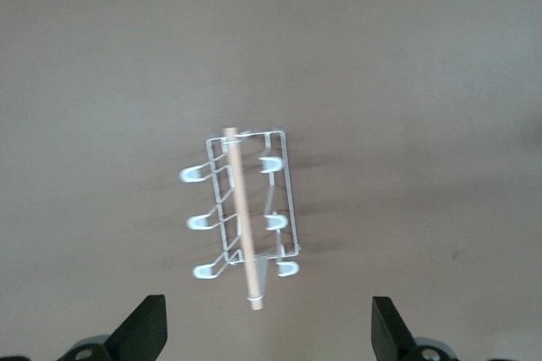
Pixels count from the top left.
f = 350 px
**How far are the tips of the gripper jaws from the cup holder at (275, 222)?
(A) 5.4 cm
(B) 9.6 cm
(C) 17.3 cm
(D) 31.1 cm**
(D)

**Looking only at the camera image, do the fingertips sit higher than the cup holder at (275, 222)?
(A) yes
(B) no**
(B)

